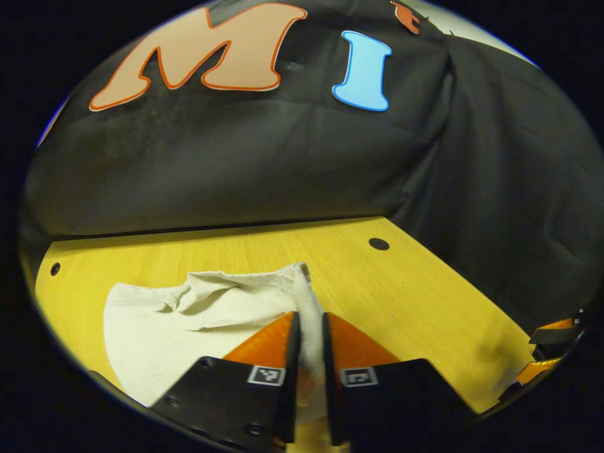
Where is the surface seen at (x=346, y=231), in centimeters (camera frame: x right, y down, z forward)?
(11.5, 1.4, 50.4)

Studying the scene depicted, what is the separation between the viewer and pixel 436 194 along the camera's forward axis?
2.144 feet

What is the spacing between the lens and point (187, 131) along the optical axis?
23.7 centimetres

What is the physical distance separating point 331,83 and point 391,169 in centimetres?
29.8

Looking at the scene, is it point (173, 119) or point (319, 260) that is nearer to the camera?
point (173, 119)

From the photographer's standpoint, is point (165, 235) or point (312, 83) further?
point (165, 235)

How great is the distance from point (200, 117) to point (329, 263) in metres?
0.379

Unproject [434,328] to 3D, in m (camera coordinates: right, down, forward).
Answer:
(0.242, 0.216, 0.266)

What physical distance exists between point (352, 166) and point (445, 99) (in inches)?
17.95

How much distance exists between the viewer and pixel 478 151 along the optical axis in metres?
0.467

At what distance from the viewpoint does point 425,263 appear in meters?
0.439

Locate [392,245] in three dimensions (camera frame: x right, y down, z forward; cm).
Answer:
(23.8, 5.5, 48.8)

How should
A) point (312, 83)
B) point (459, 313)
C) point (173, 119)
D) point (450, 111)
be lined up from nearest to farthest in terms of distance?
point (173, 119), point (312, 83), point (459, 313), point (450, 111)

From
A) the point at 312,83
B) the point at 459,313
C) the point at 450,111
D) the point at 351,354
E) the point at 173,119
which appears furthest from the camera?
the point at 450,111

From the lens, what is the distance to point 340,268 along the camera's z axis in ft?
1.266

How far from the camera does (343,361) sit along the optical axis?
66mm

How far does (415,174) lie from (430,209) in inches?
9.46

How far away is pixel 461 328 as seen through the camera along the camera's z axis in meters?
0.260

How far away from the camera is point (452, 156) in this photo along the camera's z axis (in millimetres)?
542

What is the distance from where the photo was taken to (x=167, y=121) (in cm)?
20.9

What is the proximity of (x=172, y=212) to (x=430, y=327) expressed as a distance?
52.9 centimetres

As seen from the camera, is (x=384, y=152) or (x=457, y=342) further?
(x=384, y=152)

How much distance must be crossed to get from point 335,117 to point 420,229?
61.7 cm
